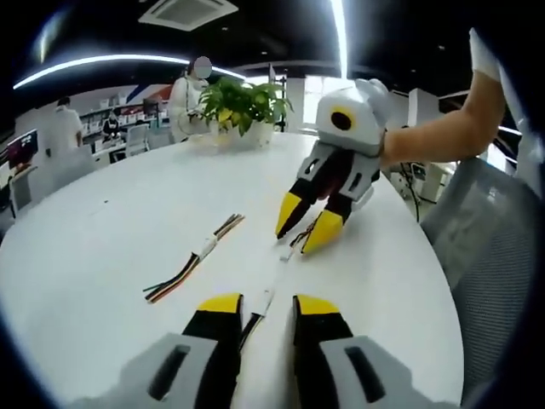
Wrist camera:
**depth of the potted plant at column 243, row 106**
58 centimeters

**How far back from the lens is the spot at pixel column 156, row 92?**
391 centimeters

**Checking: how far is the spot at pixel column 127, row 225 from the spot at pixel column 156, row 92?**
632 centimeters

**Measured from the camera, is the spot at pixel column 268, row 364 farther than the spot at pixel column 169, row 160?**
no

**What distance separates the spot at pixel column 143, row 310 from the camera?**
10 centimeters

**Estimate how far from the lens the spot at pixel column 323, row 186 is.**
21 centimeters

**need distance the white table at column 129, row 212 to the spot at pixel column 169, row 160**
40 centimeters

